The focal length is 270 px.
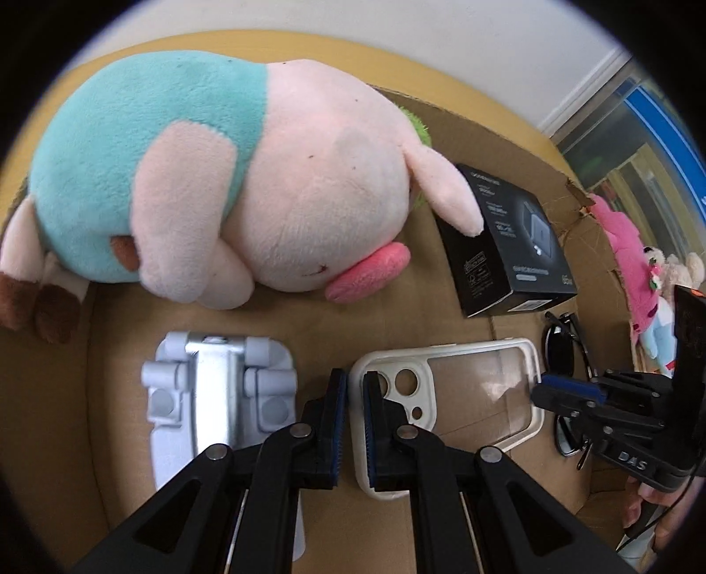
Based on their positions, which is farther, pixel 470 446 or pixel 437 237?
pixel 437 237

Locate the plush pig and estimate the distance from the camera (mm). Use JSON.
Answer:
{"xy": [212, 176], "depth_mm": 57}

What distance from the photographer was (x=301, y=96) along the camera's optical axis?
0.063 meters

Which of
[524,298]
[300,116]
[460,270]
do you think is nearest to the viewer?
[300,116]

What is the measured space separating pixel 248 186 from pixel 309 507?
13.6 centimetres

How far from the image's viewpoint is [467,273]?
0.532 feet

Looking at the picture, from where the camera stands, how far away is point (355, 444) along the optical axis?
0.119 metres

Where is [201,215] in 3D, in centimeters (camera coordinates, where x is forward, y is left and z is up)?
(6.0, 4.0, 2.4)

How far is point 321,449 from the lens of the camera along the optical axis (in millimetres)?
77

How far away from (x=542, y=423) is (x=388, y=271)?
0.557ft

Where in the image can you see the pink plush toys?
[635,247]

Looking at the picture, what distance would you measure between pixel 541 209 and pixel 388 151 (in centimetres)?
18.8

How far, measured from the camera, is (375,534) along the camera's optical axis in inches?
4.21

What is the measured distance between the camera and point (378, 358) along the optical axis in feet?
0.438

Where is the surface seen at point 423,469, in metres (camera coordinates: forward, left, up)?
(0.064, -0.019, -0.045)

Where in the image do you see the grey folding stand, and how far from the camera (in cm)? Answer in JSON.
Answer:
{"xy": [216, 398], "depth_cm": 8.9}

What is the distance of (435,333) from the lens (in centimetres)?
15.9

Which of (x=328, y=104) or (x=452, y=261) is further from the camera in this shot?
(x=452, y=261)

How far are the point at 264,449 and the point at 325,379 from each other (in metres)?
0.060

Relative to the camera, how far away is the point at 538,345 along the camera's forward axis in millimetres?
190
